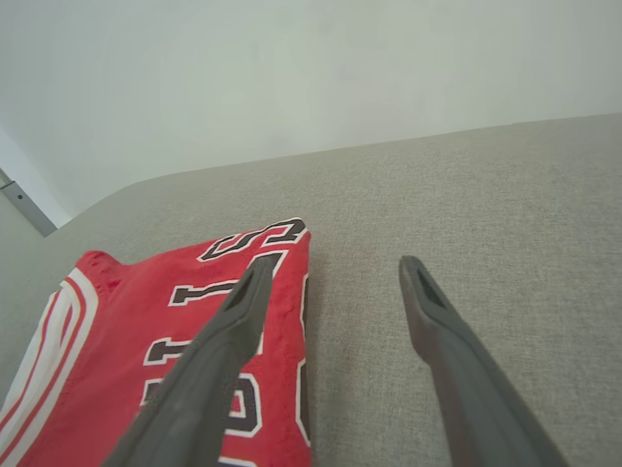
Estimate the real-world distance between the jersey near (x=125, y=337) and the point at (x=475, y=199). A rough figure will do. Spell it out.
Two hundred forty-seven millimetres.
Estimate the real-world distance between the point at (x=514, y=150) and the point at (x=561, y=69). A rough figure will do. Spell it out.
Two hundred eighty-three millimetres.
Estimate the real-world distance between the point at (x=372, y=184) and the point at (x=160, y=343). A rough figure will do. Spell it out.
Two hundred eighteen millimetres.
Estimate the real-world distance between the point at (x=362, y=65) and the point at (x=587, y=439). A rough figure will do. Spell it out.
Five hundred seventy-one millimetres.
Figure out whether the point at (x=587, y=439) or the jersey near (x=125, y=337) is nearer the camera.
The point at (x=587, y=439).
